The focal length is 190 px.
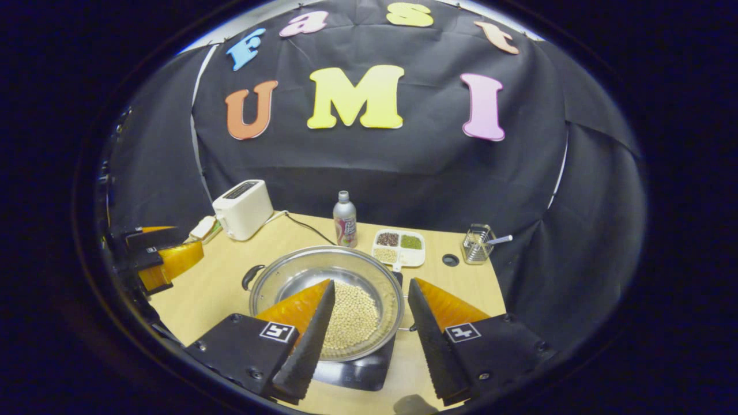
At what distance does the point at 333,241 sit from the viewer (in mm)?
581

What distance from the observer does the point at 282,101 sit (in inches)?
22.41

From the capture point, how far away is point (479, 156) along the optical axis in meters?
0.542

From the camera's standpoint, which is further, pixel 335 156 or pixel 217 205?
pixel 335 156

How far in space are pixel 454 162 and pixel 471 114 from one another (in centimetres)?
20.8

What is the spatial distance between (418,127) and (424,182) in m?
0.224

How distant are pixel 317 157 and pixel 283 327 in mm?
703

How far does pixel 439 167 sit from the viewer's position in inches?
23.86

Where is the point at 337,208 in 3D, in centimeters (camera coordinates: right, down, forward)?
(-8.7, -0.9, 48.4)

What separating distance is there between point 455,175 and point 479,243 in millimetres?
299

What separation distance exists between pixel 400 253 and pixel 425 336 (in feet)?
1.414

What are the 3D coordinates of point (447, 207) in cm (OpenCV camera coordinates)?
(29.8, -1.8, 67.6)

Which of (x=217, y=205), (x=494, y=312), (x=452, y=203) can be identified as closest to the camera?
(x=494, y=312)

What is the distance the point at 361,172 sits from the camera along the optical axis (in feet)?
2.236

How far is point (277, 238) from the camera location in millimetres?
575

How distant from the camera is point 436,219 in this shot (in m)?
0.716

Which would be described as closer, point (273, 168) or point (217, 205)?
point (217, 205)

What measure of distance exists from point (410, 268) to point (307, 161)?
1.922ft

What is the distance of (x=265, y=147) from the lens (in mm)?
680

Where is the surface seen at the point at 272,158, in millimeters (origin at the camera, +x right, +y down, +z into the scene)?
(-430, -267, 703)

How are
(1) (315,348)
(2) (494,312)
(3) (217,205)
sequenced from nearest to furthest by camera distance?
(1) (315,348) → (2) (494,312) → (3) (217,205)

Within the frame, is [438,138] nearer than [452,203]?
Yes

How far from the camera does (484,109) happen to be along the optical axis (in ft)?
1.463
